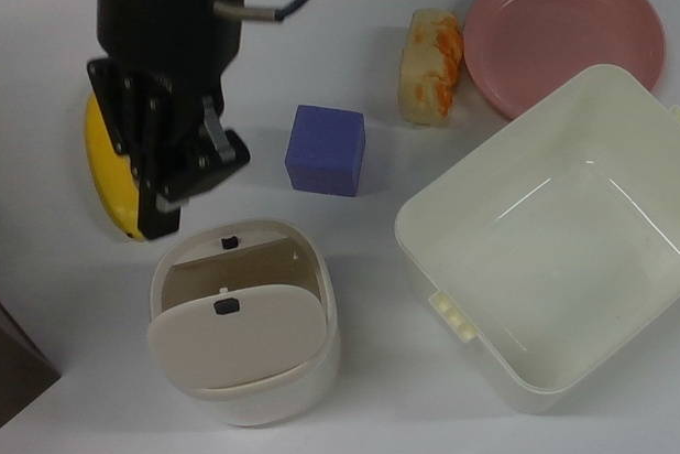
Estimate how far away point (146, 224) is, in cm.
58.7
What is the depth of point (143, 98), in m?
0.53
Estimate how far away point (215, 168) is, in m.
0.52
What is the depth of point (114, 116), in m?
0.58
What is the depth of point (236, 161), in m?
0.53
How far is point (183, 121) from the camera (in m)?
0.53
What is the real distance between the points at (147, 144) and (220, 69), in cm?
6.5
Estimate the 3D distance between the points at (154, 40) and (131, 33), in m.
0.01
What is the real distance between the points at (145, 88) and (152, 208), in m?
0.08
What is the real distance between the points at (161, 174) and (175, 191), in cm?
1.8
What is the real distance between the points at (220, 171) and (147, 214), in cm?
7.8
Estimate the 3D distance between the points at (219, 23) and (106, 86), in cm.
10.9
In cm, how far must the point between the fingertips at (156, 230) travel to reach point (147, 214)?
2.4
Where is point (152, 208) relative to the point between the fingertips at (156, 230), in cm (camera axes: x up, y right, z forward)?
1.4, 0.4, -2.2
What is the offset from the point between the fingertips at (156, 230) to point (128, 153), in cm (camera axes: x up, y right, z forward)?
4.7, -1.1, -2.0
